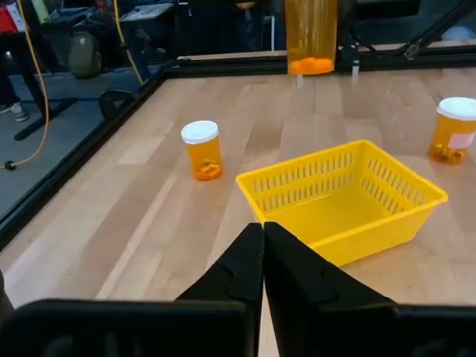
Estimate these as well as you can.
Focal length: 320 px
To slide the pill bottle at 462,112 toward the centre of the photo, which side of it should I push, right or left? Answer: right
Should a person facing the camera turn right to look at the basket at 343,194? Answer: no
